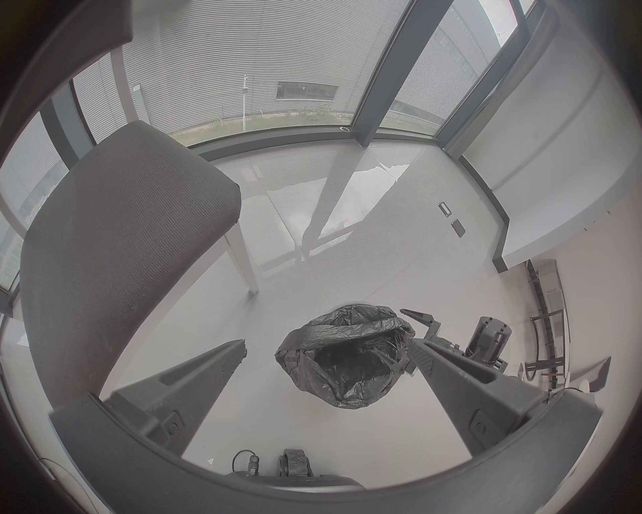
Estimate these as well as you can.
Depth reading at the surface at (465, 203)? Report lengths in inches.
49.5 in
The surface at (377, 409) is it farther from camera than the surface at (365, 247)? True or false?
False
Taking depth into account, what's the distance between the surface at (285, 171) and the surface at (352, 219)? Report lengths in inches.
15.6 in
